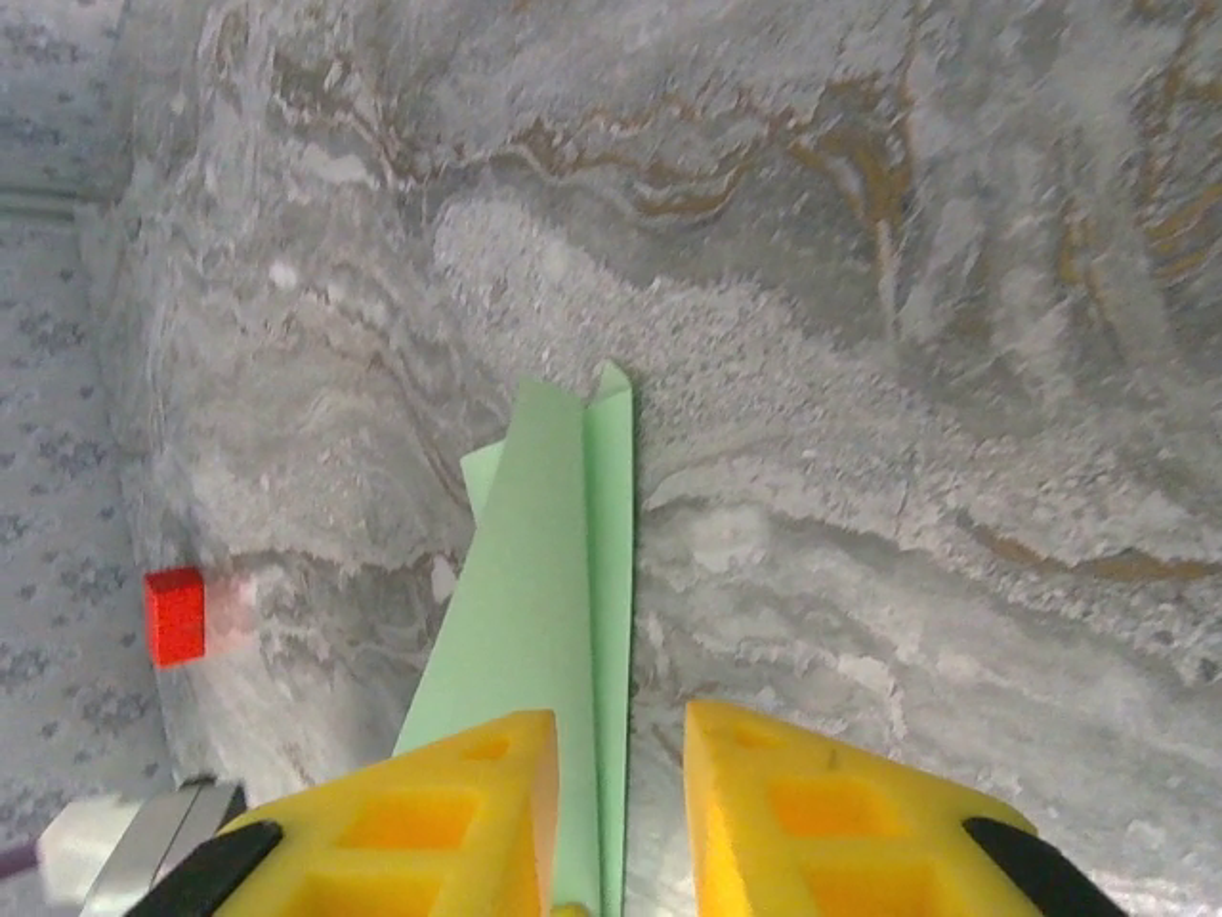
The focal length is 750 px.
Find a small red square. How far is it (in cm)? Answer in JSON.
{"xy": [172, 591], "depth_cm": 49.3}
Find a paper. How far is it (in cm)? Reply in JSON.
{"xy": [566, 667], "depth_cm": 20.9}
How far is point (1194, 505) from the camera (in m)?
0.112
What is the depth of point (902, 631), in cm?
14.8
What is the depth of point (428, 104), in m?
0.248
